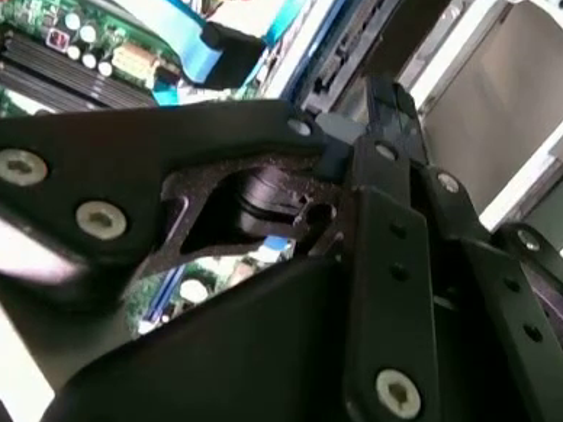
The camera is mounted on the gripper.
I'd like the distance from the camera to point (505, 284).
0.093 m

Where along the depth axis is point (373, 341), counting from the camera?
0.071 m

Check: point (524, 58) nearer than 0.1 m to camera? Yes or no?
No

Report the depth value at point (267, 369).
0.071 m

